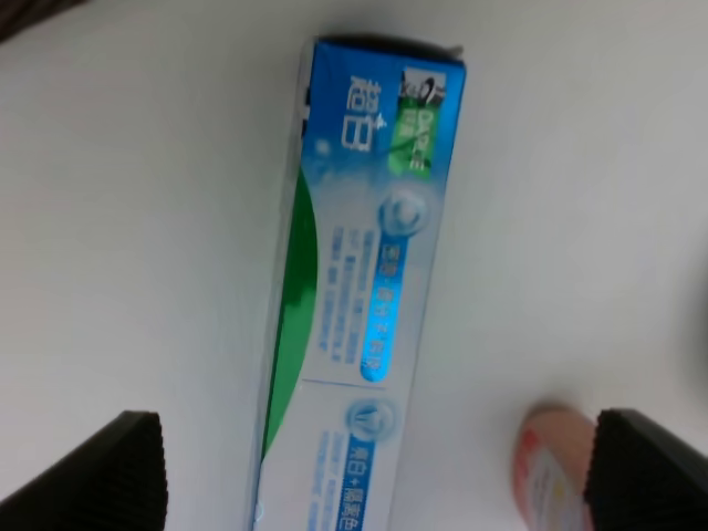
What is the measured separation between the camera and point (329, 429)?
22.0cm

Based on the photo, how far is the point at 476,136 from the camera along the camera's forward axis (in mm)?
246

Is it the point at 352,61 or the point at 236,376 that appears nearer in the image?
the point at 352,61

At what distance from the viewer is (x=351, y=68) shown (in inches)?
7.74

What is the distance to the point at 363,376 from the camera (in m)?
0.217

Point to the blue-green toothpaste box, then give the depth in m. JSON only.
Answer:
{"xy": [365, 287], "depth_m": 0.211}

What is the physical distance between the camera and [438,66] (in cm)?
19.9

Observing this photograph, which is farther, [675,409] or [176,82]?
[675,409]

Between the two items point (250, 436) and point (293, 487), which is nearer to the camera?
point (293, 487)

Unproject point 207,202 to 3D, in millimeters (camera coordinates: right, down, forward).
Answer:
(-55, -24, 240)

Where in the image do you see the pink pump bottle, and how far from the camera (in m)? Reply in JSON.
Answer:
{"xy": [548, 465], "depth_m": 0.249}

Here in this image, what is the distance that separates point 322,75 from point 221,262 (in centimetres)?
8.4

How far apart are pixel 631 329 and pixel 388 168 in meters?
0.136

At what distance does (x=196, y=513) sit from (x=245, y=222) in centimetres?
12.1

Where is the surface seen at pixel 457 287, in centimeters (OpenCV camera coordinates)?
(3.7, 0.7, 26.1)

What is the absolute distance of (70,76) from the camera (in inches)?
8.80

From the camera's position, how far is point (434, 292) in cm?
26.0

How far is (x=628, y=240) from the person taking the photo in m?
0.265

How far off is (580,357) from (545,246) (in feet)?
0.167
